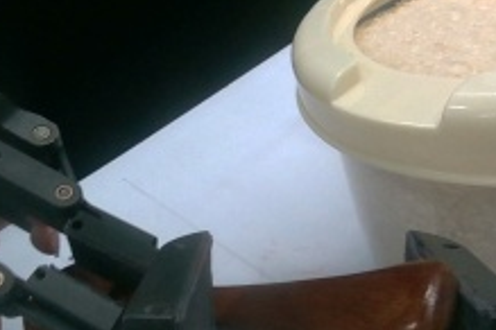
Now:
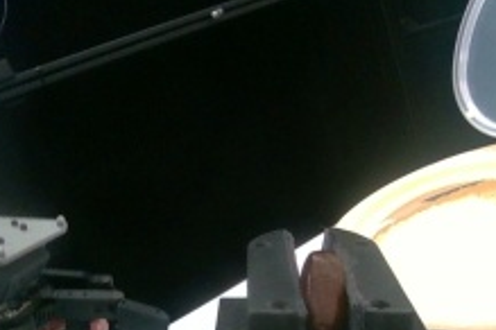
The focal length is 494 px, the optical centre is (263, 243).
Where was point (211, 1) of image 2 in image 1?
out of view
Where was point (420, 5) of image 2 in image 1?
out of view
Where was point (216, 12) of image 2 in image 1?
out of view
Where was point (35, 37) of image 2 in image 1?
out of view
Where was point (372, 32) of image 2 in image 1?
out of view
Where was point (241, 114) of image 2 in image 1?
out of view
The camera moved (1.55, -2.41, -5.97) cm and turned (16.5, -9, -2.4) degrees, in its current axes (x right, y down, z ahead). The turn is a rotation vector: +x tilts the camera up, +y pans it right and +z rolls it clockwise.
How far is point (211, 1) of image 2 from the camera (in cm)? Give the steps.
In image 1: out of view, so can't triangulate
Estimated depth ~ 121.1 cm
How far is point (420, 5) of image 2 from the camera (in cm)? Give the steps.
In image 1: out of view, so can't triangulate
Estimated depth ~ 141.9 cm
